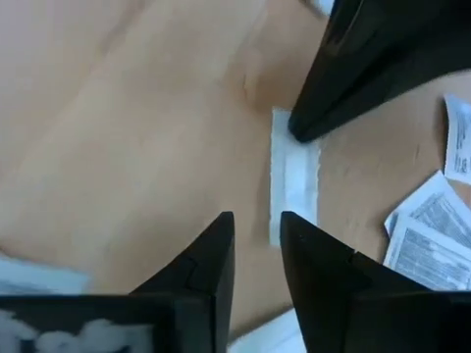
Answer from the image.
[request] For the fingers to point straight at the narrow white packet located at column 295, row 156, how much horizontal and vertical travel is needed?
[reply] Right 1.6 cm; up 1.6 cm.
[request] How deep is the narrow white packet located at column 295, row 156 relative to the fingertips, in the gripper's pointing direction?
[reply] Around 3.5 cm.
